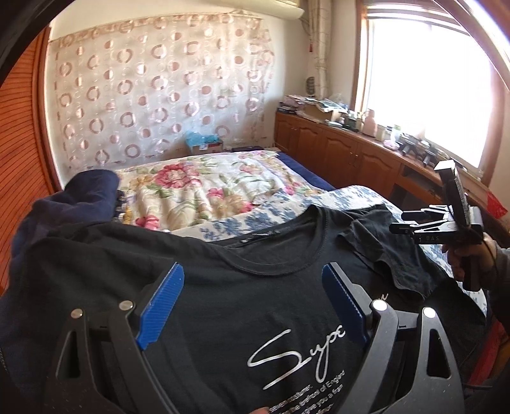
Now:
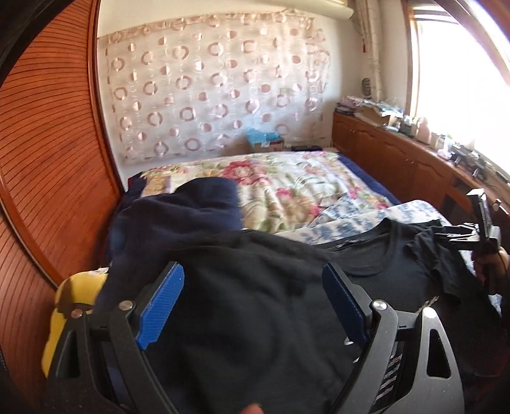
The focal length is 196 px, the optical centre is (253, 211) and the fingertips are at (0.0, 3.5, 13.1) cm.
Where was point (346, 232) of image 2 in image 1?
[259, 224]
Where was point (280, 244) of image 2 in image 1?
[152, 238]
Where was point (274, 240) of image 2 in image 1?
[142, 234]
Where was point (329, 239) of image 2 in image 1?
[235, 234]
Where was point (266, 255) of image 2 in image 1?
[119, 250]
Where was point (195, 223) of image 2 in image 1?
[63, 218]
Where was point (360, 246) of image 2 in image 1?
[274, 239]
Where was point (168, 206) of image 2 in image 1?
[51, 204]
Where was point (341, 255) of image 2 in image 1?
[246, 252]
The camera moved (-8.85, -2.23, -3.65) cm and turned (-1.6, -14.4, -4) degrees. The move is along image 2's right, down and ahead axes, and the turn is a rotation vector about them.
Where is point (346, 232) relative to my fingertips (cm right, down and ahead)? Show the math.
Match in image 1: (259, 224)
Lens distortion: too large to triangulate
Depth by eye ≈ 33.3 cm
Right of the camera ≈ 17.2 cm
Down from the camera ≈ 3.9 cm
Offset = (right, down, depth) - fingertips = (17.2, 3.9, 33.3) - (0.0, 3.5, 13.1) = (17.2, 0.4, 20.2) cm
Between the fingers? no
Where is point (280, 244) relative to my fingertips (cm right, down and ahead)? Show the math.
Match in image 1: (152, 238)
Lens distortion: too large to triangulate
Depth by eye ≈ 22.7 cm
Right of the camera = (x - centre x) × depth / focal length = (280 - 253) × 22.7 / 196 = 3.1 cm
Down from the camera = (y - centre y) × depth / focal length = (244 - 211) × 22.7 / 196 = 3.8 cm
Offset = (right, down, depth) - fingertips = (3.1, 3.8, 22.7) - (0.0, 3.5, 13.1) = (3.1, 0.3, 9.6) cm
Between the fingers? no
